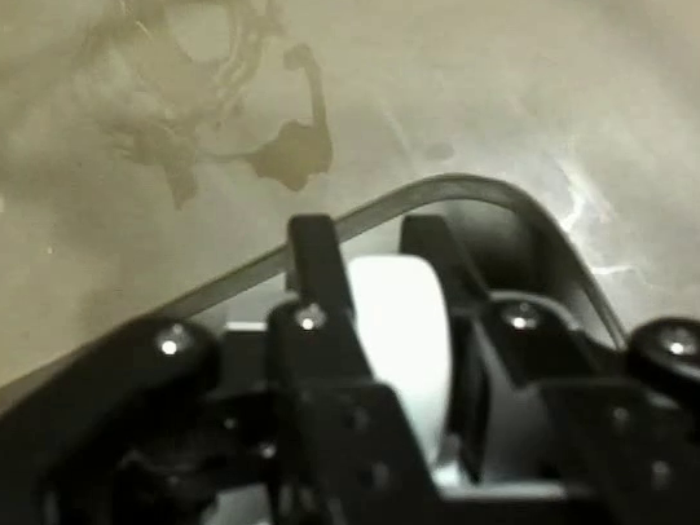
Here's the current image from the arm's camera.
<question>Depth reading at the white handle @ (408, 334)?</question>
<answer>about 14.9 cm</answer>
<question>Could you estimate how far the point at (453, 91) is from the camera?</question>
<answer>about 30.4 cm</answer>
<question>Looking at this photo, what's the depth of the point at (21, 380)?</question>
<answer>about 30.6 cm</answer>
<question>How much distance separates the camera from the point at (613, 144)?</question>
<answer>about 29.0 cm</answer>
